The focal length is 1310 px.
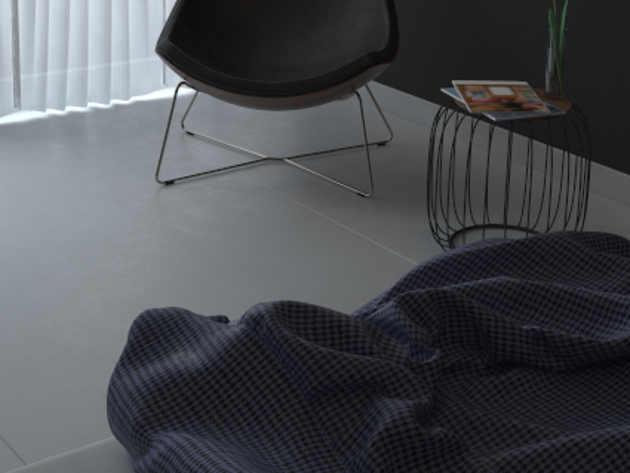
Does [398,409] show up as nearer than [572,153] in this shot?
Yes

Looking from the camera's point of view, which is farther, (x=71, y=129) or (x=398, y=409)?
(x=71, y=129)

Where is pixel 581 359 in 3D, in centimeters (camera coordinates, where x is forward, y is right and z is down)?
(190, 38, 17)

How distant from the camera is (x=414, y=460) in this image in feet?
5.51

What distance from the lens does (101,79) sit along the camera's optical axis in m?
4.91

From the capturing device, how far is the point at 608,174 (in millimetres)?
4147

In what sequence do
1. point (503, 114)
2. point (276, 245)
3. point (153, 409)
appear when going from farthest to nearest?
point (276, 245) > point (503, 114) > point (153, 409)

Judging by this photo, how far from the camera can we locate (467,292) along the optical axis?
2.01 m

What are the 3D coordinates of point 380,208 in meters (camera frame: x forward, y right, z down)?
(4.05, 0.20, -0.09)

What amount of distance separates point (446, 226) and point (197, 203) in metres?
0.84

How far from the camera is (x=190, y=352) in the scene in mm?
1853

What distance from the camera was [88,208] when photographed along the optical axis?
3.98 meters

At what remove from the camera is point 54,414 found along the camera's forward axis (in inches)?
113

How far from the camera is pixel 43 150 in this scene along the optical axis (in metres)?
4.46

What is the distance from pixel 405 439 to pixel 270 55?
9.53ft

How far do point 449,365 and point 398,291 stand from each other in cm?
21

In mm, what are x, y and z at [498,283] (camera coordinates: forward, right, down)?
(2005, 277, 70)

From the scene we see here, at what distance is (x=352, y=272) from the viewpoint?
3595mm

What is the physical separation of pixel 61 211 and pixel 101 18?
114 cm

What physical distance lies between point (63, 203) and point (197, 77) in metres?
0.55

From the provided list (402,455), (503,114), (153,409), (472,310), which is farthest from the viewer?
(503,114)

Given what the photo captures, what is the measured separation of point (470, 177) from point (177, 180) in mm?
960
